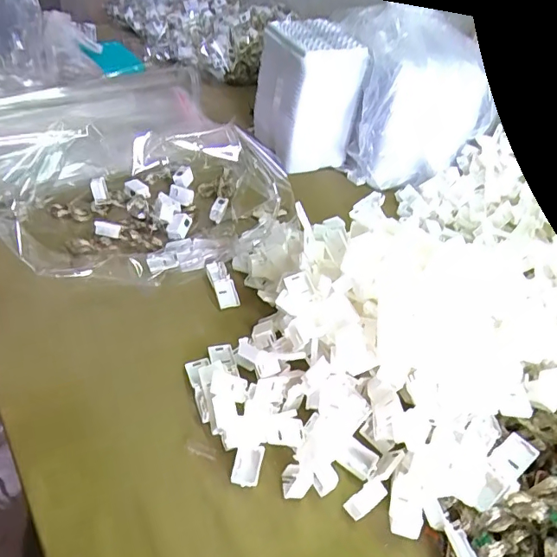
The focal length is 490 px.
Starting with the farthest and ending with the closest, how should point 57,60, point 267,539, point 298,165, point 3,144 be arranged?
point 57,60
point 298,165
point 3,144
point 267,539

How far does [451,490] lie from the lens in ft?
1.01

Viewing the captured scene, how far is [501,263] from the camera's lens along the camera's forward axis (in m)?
0.49

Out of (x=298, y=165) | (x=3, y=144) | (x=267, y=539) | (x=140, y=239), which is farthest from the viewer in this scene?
(x=298, y=165)

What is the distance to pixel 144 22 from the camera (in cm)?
96.5

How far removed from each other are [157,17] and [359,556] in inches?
36.72

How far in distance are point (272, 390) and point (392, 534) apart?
122 mm

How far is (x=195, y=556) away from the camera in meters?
0.29

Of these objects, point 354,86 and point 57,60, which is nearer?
point 354,86

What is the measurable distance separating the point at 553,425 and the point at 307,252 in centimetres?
22.4

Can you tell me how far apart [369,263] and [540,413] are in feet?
0.56

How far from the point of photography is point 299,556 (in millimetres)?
297

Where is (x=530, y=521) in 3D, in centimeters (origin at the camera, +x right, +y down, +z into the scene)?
(15.3, 14.8, 29.8)

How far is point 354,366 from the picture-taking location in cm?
35.5

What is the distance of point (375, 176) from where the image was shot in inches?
25.51

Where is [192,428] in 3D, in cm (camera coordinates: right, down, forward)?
(-6.2, 10.8, 35.2)

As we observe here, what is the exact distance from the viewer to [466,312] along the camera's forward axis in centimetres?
38.2

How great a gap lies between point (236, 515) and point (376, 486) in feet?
0.30

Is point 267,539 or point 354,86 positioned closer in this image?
point 267,539

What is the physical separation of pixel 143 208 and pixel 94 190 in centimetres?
7.5

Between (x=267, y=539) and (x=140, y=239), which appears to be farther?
(x=140, y=239)

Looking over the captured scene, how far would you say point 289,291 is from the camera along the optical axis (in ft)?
1.22

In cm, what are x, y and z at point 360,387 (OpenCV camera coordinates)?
(6.3, 8.5, 37.9)
